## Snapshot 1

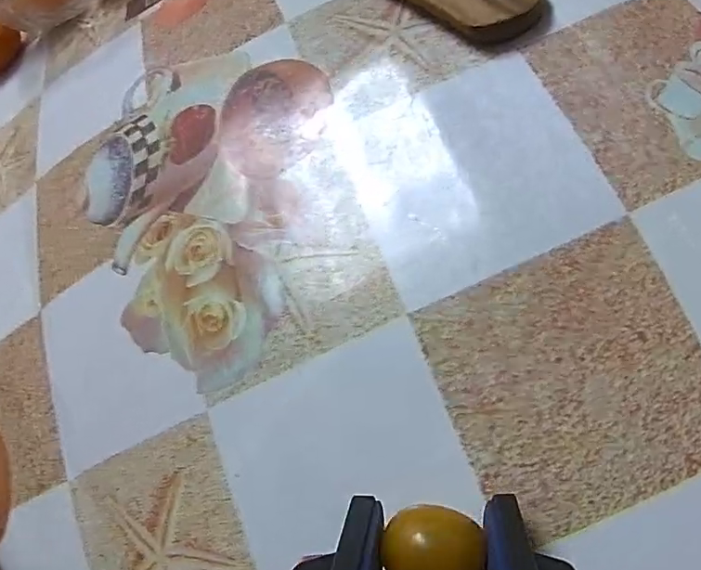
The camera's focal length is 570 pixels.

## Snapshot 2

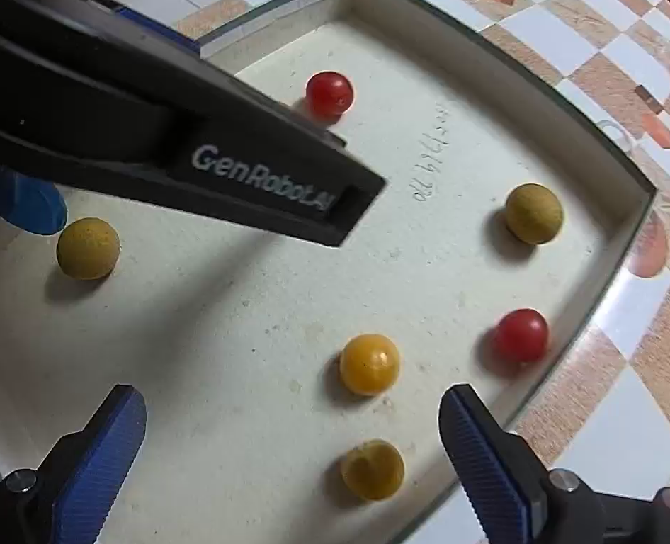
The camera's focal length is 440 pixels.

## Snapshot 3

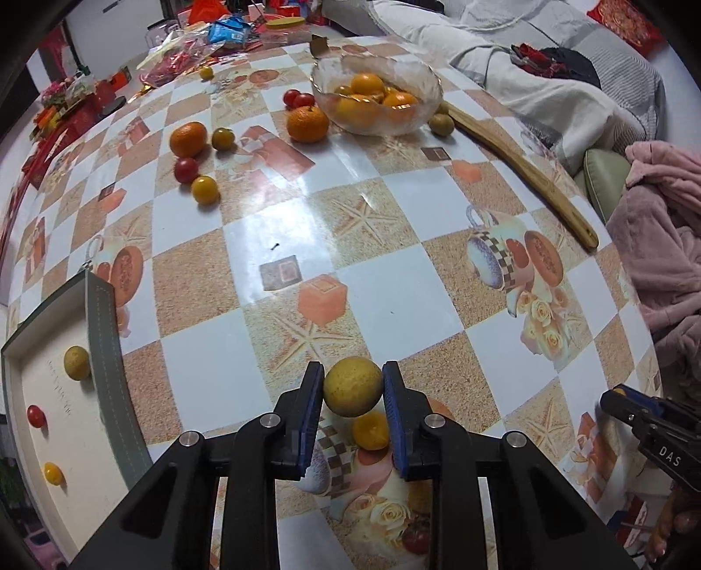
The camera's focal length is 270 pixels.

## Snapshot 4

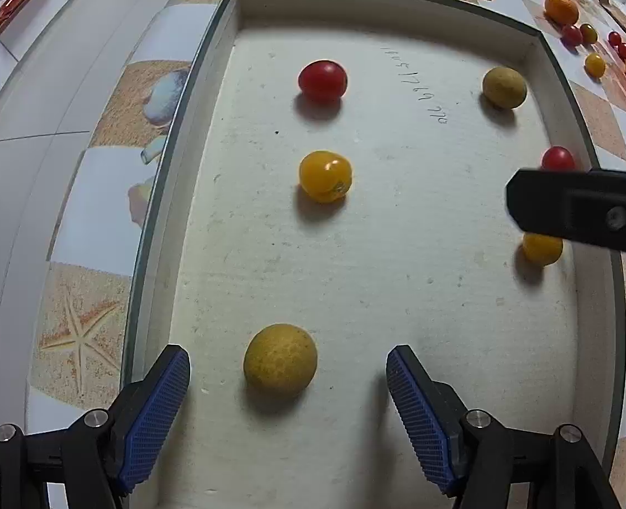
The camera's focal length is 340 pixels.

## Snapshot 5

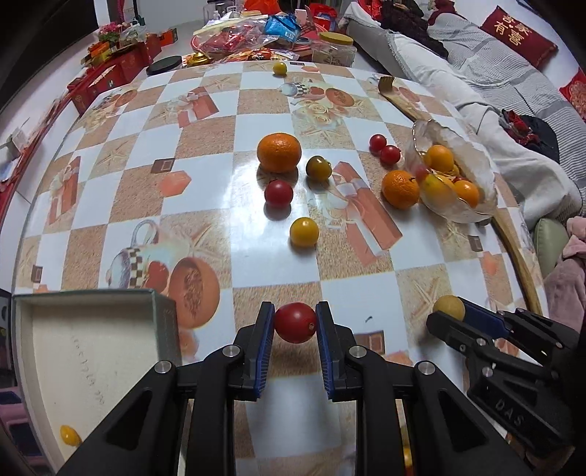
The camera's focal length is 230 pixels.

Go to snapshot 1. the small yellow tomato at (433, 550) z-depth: 10.1 centimeters
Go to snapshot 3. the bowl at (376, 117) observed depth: 17.9 centimeters
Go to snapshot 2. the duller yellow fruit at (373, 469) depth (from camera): 13.2 centimeters
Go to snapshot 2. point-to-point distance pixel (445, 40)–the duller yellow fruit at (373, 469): 21.1 centimeters
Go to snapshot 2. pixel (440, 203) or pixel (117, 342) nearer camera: pixel (117, 342)
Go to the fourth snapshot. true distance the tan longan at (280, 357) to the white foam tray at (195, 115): 11.1 centimeters
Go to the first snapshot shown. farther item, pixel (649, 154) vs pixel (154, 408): pixel (154, 408)
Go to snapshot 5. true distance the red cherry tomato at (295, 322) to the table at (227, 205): 11.6 centimeters
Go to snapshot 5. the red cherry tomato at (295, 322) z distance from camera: 10.8 centimeters
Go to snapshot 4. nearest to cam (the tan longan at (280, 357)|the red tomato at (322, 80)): the tan longan
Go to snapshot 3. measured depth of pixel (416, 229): 18.5 centimeters
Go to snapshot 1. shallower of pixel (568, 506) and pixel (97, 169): pixel (568, 506)
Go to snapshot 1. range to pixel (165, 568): 14.4 centimeters
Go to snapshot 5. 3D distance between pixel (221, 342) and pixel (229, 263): 5.8 centimeters
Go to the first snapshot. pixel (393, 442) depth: 13.6 centimeters
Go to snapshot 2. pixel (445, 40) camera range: 20.9 centimeters
